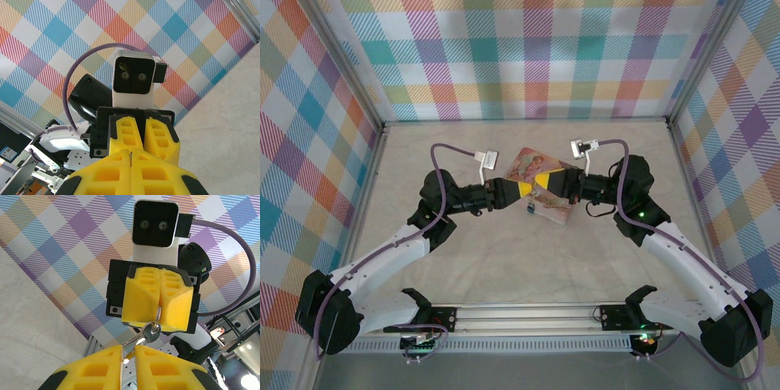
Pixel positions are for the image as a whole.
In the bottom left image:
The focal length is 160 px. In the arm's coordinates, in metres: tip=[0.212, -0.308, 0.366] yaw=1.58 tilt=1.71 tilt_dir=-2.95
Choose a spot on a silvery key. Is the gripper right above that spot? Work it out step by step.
Silvery key: at (149, 334)
Where the gripper would land: (129, 353)
Gap right in the image ≈ -0.001 m
Gap up in the image ≈ 0.003 m
Image right, in the arm's axes = (cos(yaw), sin(yaw)) = (cos(1.58), sin(1.58)) = (-0.009, 1.000)
Image up, in the arm's axes = (-sin(yaw), cos(yaw)) = (-1.000, -0.009)
Move = gap right * image right + gap up * image up = -0.001 * (-0.009, 1.000) + 0.003 * (-1.000, -0.009) = (-0.003, -0.001) m
Target = tip + move = (0.212, -0.308) + (-0.003, -0.001) = (0.209, -0.309) m
Length of the move = sqrt((-0.003)^2 + (-0.001)^2) = 0.003 m
Lined up (within 0.02 m)? 0.003 < 0.02, so yes
